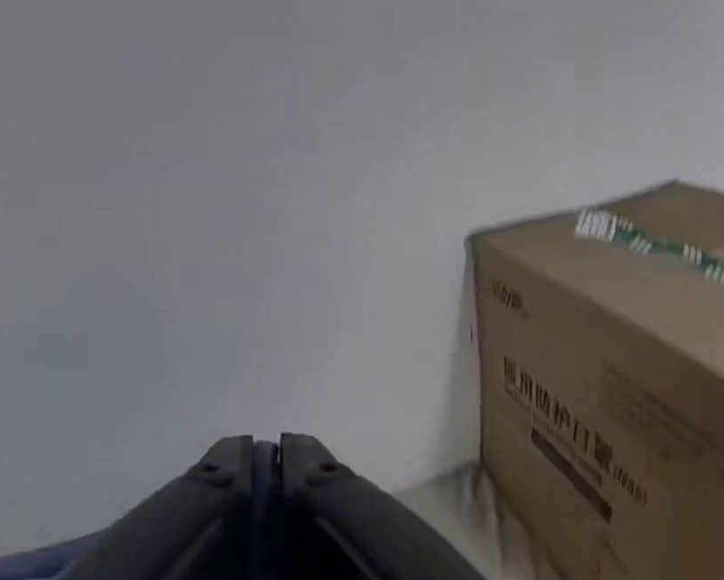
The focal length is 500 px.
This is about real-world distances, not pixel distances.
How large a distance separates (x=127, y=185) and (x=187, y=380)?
0.33 meters

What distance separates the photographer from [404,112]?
2.396 ft

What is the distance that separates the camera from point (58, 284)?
2.157 ft

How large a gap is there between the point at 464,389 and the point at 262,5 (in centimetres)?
74.6

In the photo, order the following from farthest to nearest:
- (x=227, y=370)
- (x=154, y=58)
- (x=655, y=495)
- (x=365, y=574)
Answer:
(x=227, y=370) > (x=154, y=58) > (x=655, y=495) > (x=365, y=574)

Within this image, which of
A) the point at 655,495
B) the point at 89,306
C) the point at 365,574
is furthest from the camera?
the point at 89,306

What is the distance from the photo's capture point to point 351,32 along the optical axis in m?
0.66

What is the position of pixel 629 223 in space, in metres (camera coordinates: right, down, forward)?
(0.469, -0.102, 0.800)

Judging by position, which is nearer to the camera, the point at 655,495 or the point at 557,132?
the point at 655,495

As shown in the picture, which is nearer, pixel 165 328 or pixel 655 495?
pixel 655 495

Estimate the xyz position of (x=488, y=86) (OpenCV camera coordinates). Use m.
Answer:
(0.213, -0.318, 0.753)

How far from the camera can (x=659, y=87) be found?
84.6 centimetres

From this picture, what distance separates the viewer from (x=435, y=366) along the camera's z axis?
905 millimetres

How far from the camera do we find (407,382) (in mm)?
897

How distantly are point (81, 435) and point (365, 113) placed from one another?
0.71 meters

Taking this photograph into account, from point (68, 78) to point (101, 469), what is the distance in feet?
2.17

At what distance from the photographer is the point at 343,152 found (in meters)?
0.72

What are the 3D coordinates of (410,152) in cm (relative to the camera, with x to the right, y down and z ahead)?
(7.8, -20.9, 75.5)

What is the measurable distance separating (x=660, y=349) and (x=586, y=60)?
55.2cm

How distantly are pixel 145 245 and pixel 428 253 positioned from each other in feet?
1.47

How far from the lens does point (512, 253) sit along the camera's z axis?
30.19 inches

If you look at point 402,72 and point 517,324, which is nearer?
point 402,72

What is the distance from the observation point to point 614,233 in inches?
30.30
